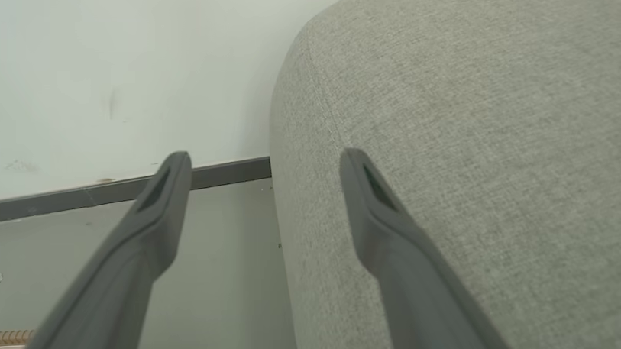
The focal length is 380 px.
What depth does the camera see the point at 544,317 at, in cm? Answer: About 11.9 cm.
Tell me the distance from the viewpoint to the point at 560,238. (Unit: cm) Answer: Roughly 13.0 cm from the viewpoint.
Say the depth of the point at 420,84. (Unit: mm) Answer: Maybe 189 mm.
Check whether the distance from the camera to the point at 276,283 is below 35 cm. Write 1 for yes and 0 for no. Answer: 0
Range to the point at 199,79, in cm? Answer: Roughly 44.8 cm.
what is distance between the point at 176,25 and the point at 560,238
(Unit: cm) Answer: That's roughly 38.6 cm.
